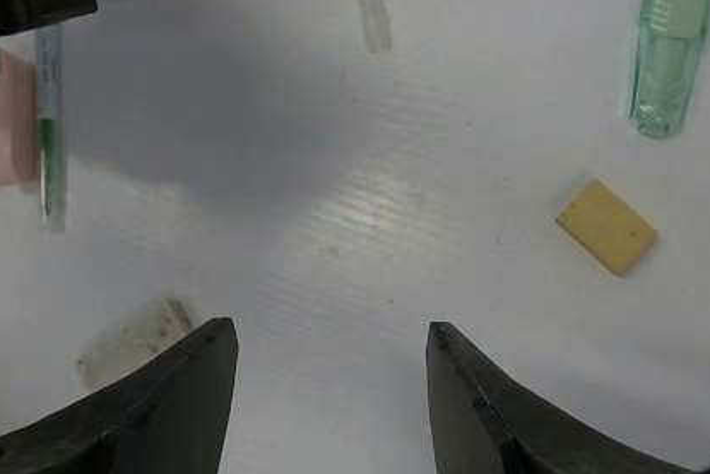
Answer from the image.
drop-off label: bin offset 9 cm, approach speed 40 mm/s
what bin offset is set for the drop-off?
The bin offset is 9 cm.
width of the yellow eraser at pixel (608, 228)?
2.3 cm.
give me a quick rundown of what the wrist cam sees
Two dark gripper fingers reach in from the bottom over a white surface with some small marks on it. A yellow block sits on the right below a translucent green item, and a worn off-white block is at lower left. A slim packaged item with a green section and something pink are at the left edge, with a dark object in the top left corner and a clear strip at the top.
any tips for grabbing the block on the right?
Line the jaws up with opposite sides, grip gently.
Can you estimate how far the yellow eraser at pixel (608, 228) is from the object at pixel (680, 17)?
8.6 cm.
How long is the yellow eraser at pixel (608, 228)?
3.3 cm.
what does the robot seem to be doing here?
The gripper is open and empty over the table, possibly about to pick something up, but the exact task isn't clear.
